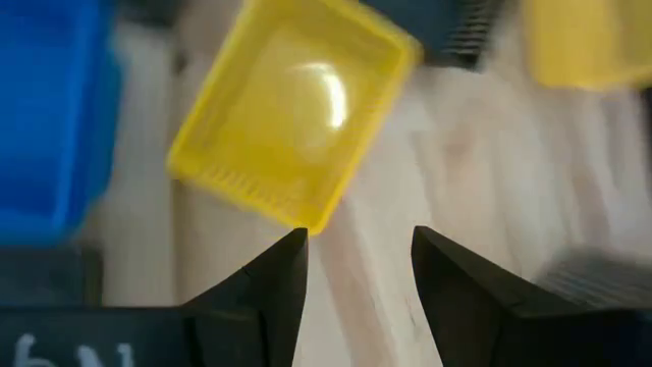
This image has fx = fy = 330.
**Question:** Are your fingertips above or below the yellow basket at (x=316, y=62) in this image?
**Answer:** below

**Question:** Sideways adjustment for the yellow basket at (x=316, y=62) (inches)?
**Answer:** left by 0.8

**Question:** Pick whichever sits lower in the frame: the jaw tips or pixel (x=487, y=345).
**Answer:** pixel (x=487, y=345)

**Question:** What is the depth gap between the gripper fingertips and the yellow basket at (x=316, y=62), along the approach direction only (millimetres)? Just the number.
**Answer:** 199

